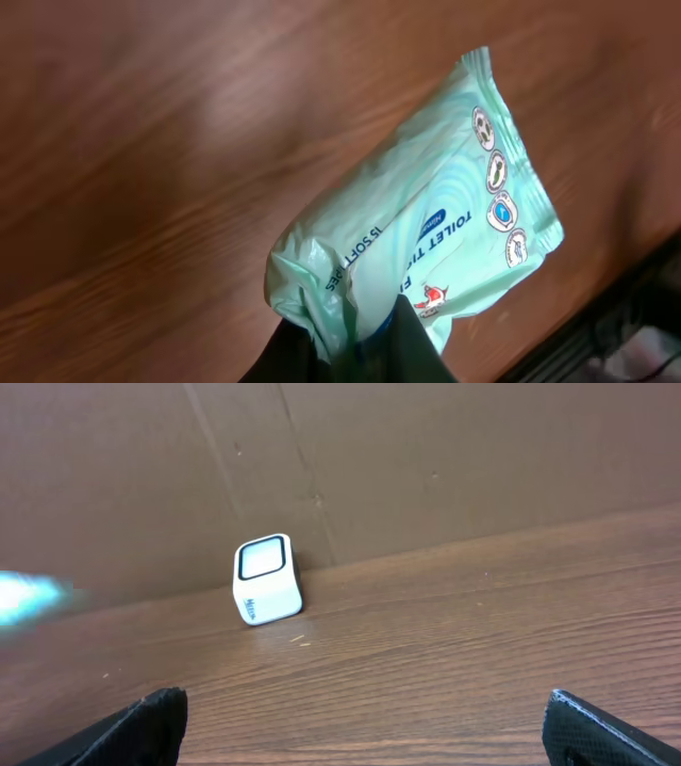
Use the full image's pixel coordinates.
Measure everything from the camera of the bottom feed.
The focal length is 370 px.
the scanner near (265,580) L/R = left
